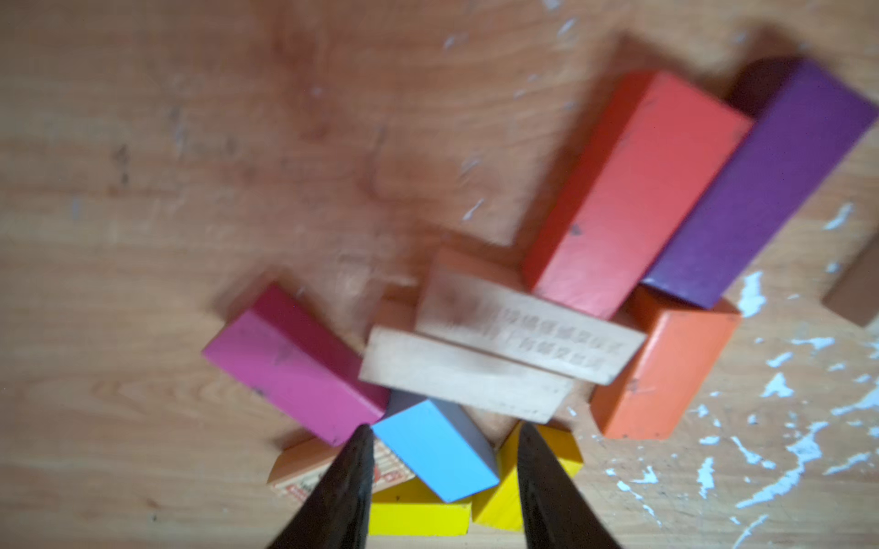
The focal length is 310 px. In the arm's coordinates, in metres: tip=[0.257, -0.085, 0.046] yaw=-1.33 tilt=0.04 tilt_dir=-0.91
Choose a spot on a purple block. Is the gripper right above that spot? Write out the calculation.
Purple block: at (276, 349)
Where the gripper would land: (442, 384)
Gap right in the image ~ -0.056 m
Gap up in the image ~ 0.018 m
Image right, in the arm's axes = (cos(yaw), sin(yaw)) = (cos(-1.33), sin(-1.33)) = (0.238, -0.971)
Image up, in the arm's axes = (-sin(yaw), cos(yaw)) = (0.971, 0.238)
Move = gap right * image right + gap up * image up = -0.056 * (0.238, -0.971) + 0.018 * (0.971, 0.238) = (0.004, 0.059) m
Target = tip + move = (0.257, -0.085) + (0.004, 0.059) = (0.261, -0.026) m
Length of the move = sqrt(0.004**2 + 0.059**2) = 0.059 m
Lined up (within 0.02 m)? 0.059 >= 0.02, so no
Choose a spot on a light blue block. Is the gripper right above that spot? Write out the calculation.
Light blue block: at (428, 431)
Where the gripper would land: (442, 384)
Gap right in the image ~ -0.006 m
Gap up in the image ~ -0.023 m
Image right, in the arm's axes = (cos(yaw), sin(yaw)) = (cos(-1.33), sin(-1.33)) = (0.238, -0.971)
Image up, in the arm's axes = (-sin(yaw), cos(yaw)) = (0.971, 0.238)
Move = gap right * image right + gap up * image up = -0.006 * (0.238, -0.971) + (-0.023) * (0.971, 0.238) = (-0.024, 0.000) m
Target = tip + move = (0.257, -0.085) + (-0.024, 0.000) = (0.233, -0.085) m
Length of the move = sqrt((-0.024)**2 + 0.000**2) = 0.024 m
Lined up (within 0.02 m)? 0.024 >= 0.02, so no
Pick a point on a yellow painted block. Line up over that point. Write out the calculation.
Yellow painted block: at (496, 504)
Where the gripper would land: (442, 384)
Gap right in the image ~ 0.024 m
Gap up in the image ~ -0.073 m
Image right, in the arm's axes = (cos(yaw), sin(yaw)) = (cos(-1.33), sin(-1.33)) = (0.238, -0.971)
Image up, in the arm's axes = (-sin(yaw), cos(yaw)) = (0.971, 0.238)
Move = gap right * image right + gap up * image up = 0.024 * (0.238, -0.971) + (-0.073) * (0.971, 0.238) = (-0.065, -0.041) m
Target = tip + move = (0.257, -0.085) + (-0.065, -0.041) = (0.192, -0.126) m
Length of the move = sqrt((-0.065)**2 + (-0.041)**2) = 0.077 m
Lined up before the move (within 0.02 m)? 0.077 >= 0.02, so no
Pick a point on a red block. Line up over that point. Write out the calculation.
Red block: at (666, 136)
Where the gripper would land: (442, 384)
Gap right in the image ~ 0.058 m
Gap up in the image ~ 0.080 m
Image right, in the arm's axes = (cos(yaw), sin(yaw)) = (cos(-1.33), sin(-1.33)) = (0.238, -0.971)
Image up, in the arm's axes = (-sin(yaw), cos(yaw)) = (0.971, 0.238)
Move = gap right * image right + gap up * image up = 0.058 * (0.238, -0.971) + 0.080 * (0.971, 0.238) = (0.091, -0.037) m
Target = tip + move = (0.257, -0.085) + (0.091, -0.037) = (0.348, -0.122) m
Length of the move = sqrt(0.091**2 + (-0.037)**2) = 0.098 m
Lined up before the move (within 0.02 m)? 0.098 >= 0.02, so no
